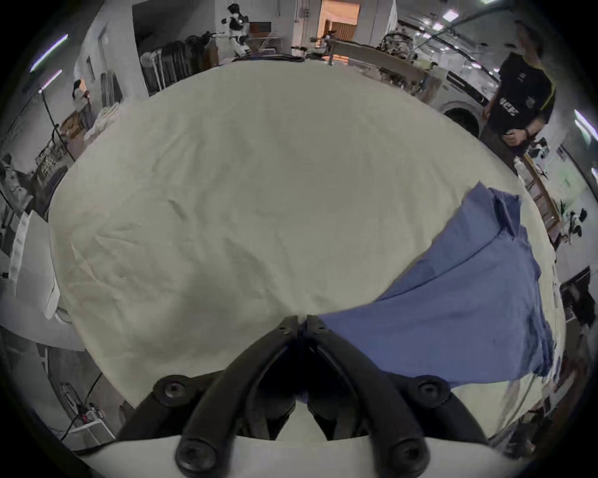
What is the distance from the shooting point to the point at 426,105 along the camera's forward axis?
49.7 centimetres

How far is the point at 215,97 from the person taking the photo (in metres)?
0.257

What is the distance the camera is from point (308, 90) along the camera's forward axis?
0.299 metres

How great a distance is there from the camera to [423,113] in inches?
15.57

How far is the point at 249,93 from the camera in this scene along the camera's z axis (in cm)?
26.8

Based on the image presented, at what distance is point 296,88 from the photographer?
0.971 ft

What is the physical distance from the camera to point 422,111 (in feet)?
1.328
